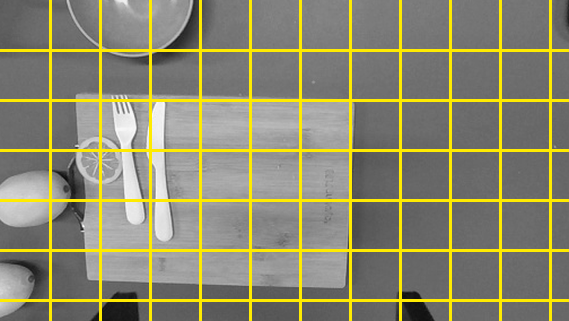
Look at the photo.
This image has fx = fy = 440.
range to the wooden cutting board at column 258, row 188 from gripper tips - 37.6 centimetres
